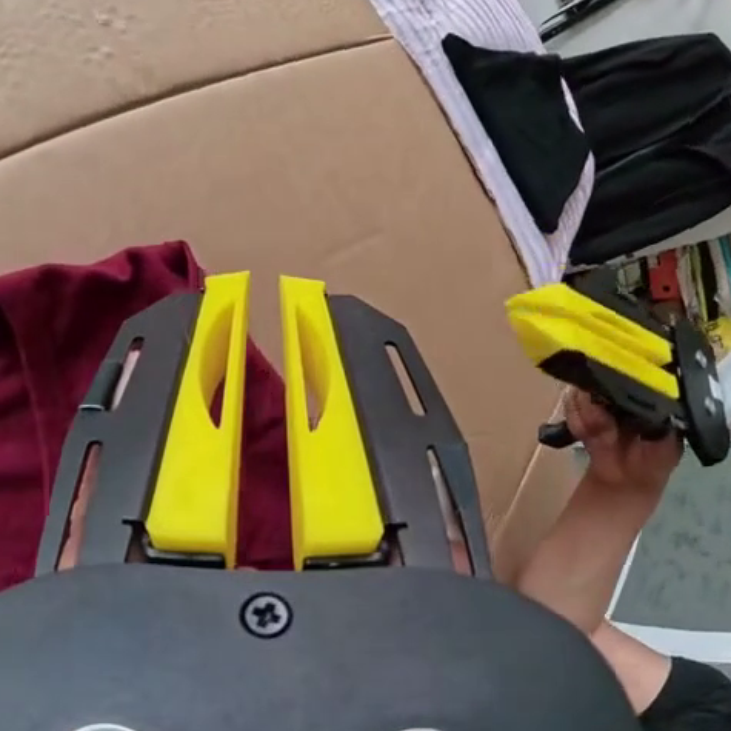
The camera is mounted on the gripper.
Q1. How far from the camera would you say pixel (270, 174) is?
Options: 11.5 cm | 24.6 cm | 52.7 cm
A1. 52.7 cm

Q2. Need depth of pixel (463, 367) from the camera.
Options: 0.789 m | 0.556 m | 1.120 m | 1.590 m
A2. 0.789 m

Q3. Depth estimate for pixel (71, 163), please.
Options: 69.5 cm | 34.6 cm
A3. 34.6 cm

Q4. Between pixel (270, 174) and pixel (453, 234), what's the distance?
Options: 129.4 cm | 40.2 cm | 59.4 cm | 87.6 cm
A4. 40.2 cm

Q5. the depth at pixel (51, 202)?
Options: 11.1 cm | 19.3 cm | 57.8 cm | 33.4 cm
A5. 33.4 cm

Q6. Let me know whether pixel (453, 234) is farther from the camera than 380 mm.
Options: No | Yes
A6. Yes

